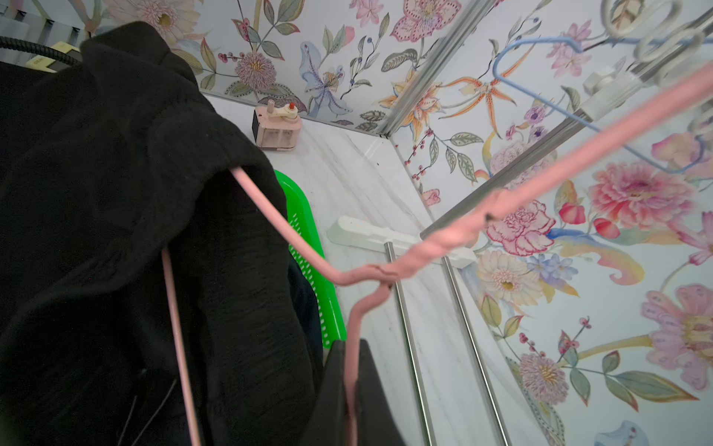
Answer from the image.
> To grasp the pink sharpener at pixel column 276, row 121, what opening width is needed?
~3.5 inches
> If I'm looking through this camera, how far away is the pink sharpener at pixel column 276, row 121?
~18.3 inches
